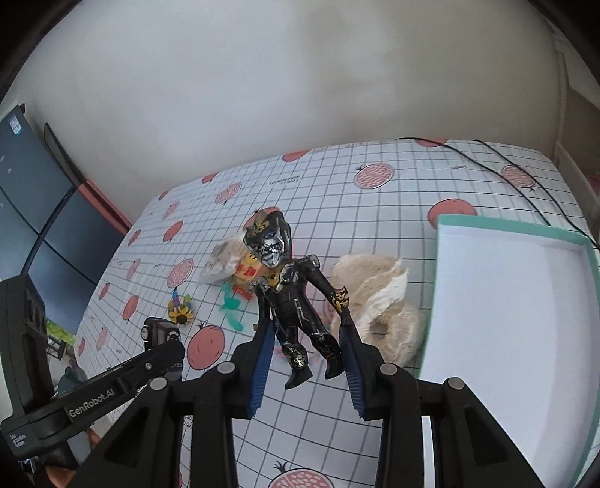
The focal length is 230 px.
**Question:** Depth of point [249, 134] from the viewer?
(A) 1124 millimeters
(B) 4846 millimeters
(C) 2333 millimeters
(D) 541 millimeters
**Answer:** (D)

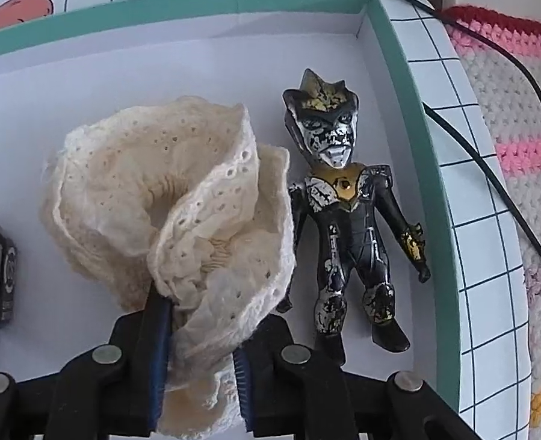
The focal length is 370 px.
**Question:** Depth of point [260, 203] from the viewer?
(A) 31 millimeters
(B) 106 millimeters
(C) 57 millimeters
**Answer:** (B)

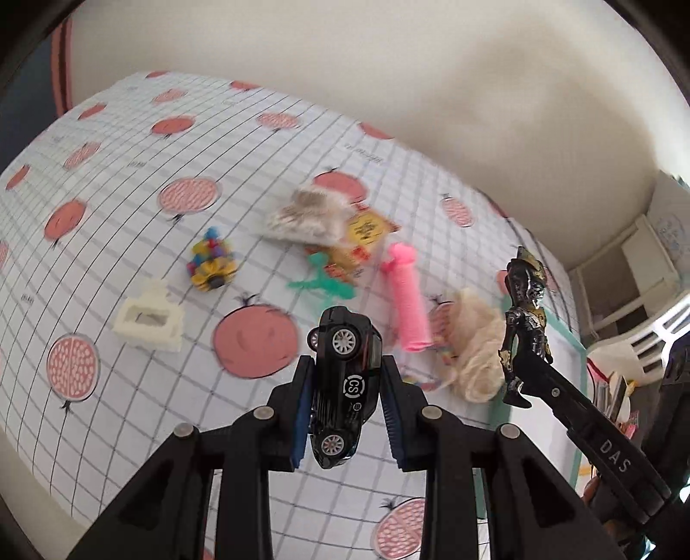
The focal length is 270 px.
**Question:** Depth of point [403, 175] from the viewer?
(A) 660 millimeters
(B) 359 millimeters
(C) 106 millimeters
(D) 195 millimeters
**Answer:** (B)

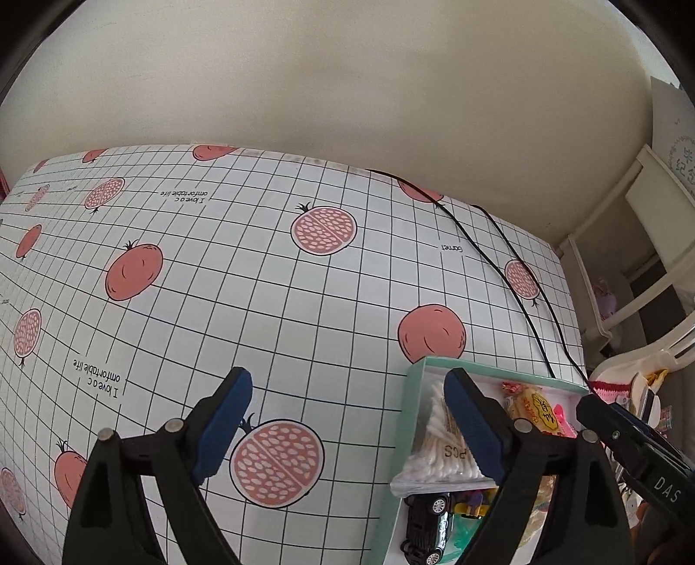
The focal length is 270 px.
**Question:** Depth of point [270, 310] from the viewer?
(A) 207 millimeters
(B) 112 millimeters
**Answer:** (A)

